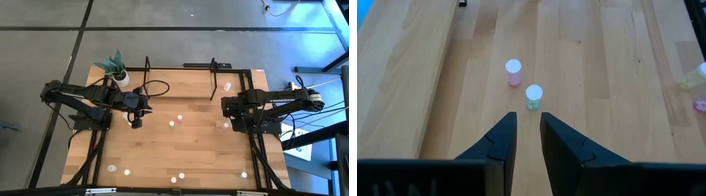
- If the hand keeps moving straight where it points, how far until the fingertips are level with the greenish bottle at [534, 95]?
[1] 107 mm
[2] 32 mm
[3] 59 mm
[4] 195 mm
- [4]
- Before grasping the greenish bottle at [534, 95], should you move the gripper right?
[1] Yes
[2] No
- [1]
